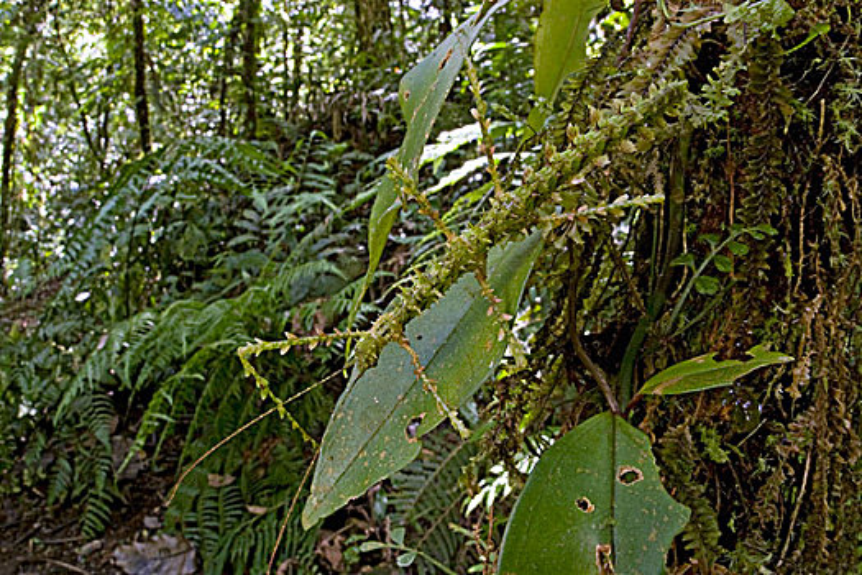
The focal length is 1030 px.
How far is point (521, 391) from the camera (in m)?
0.367
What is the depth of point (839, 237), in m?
0.363
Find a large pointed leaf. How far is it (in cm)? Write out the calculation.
Location: (398, 390)
Edges: (302, 521), (539, 232)
Size in the image = √((539 - 302)² + (521 - 232)²) = 374 px
Real size ≈ 10.6 cm
Depth = focal length × real size / size in the image = 1030 × 10.6 / 374 = 29.2 cm
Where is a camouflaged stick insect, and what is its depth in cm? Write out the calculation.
Location: (511, 214)
Edges: (357, 349), (682, 82)
Size in the image = √((682 - 357)² + (349 - 82)²) = 421 px
Real size ≈ 11.9 cm
Depth = focal length × real size / size in the image = 1030 × 11.9 / 421 = 29.1 cm
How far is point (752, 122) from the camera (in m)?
0.344
